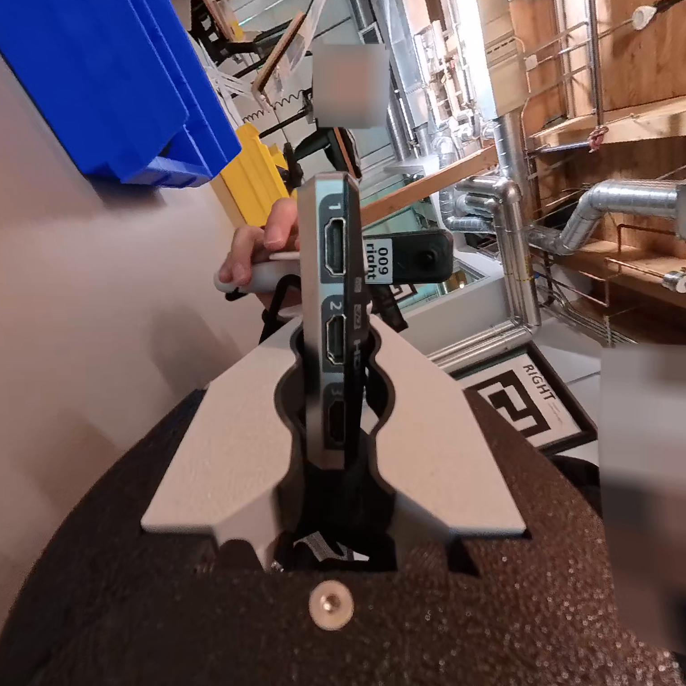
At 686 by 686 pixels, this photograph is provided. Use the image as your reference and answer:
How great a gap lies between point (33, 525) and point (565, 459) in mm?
546

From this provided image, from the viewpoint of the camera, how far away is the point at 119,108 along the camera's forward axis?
0.270 metres

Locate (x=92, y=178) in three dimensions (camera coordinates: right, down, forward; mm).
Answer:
(-209, -136, 304)

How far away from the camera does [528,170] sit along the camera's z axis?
3.922 metres

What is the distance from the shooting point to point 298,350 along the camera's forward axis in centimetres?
12.0

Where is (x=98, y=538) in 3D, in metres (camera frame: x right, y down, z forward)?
(-0.041, 0.033, 0.059)

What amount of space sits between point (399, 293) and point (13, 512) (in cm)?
201.6

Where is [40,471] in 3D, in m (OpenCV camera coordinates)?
(-0.138, 0.060, 0.161)

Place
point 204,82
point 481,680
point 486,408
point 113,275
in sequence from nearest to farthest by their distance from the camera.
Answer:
point 481,680
point 486,408
point 113,275
point 204,82

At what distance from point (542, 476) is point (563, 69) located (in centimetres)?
475.2

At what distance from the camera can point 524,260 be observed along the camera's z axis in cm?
369.9

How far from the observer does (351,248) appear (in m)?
0.106

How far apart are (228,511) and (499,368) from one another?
0.847 metres

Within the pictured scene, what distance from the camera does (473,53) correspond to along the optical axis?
326.9cm

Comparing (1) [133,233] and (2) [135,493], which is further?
(1) [133,233]

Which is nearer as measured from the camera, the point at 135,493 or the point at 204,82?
the point at 135,493

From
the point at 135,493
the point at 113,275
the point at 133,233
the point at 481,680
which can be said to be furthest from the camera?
the point at 133,233

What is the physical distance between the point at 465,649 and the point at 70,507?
0.194m

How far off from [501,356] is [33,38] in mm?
855

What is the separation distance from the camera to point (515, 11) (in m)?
3.428

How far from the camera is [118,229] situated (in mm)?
309

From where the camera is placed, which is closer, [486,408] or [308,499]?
[486,408]

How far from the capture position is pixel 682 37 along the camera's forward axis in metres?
2.502
